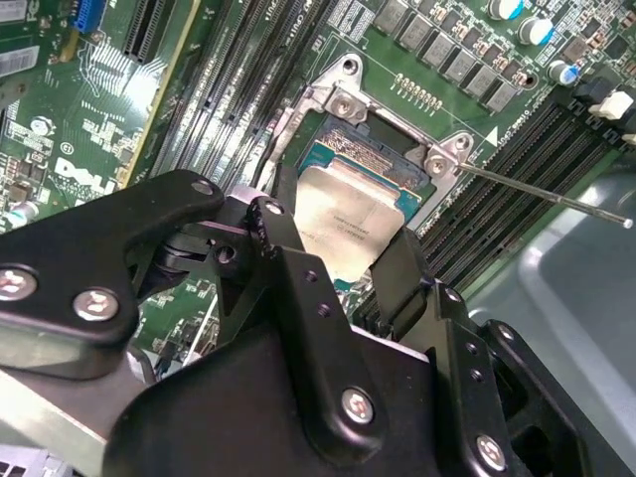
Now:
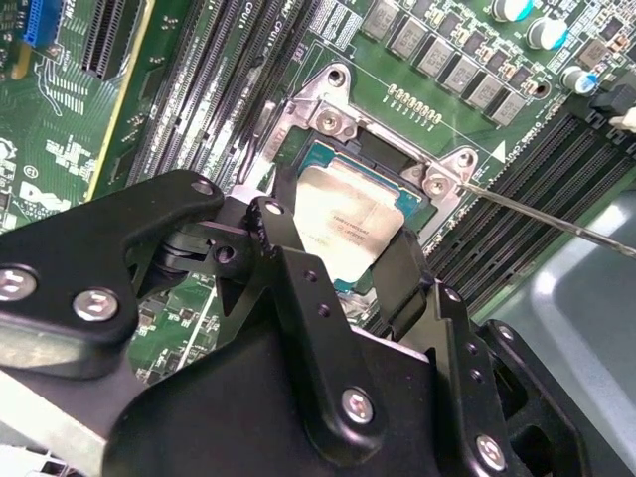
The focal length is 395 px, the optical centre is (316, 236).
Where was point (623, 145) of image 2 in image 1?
[600, 131]
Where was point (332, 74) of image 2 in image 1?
[346, 63]
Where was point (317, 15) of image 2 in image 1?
[335, 10]
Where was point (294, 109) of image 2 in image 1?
[312, 94]
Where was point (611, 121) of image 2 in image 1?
[590, 109]
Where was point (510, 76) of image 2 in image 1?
[503, 68]
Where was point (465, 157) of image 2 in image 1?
[462, 141]
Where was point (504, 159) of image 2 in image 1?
[496, 143]
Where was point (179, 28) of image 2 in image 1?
[213, 19]
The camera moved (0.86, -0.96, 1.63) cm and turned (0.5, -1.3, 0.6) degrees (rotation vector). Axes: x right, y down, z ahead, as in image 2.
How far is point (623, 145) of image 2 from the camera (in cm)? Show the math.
In image 1: (600, 131)
Lens distortion: small
Corrected for the turn = (600, 131) rotated by (-0.5, 1.3, -0.6) degrees = (612, 130)
Disparity in y = 130 - 145 = -15 px
Pixels from centre = 130 - 236 = -106 px
Depth = (focal length * move down - pixels from centre * move ahead) / disparity = (395 * (-0.96) - (-106) * 1.63) / (-15) = (-379.2 - (-172.78)) / (-15) = -206.42 / (-15) = 13.8 cm
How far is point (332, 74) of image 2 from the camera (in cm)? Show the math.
In image 1: (346, 63)
Lens distortion: small
Corrected for the turn = (346, 63) rotated by (-0.5, 1.3, -0.6) degrees = (353, 66)
Disparity in x = 353 - 332 = 21 px
Pixels from centre = 353 - 316 = 37 px
Depth = (focal length * move right - pixels from centre * move ahead) / disparity = (395 * 0.86 - 37 * 1.63) / 21 = (339.7 - 60.31) / 21 = 279.39 / 21 = 13.3 cm
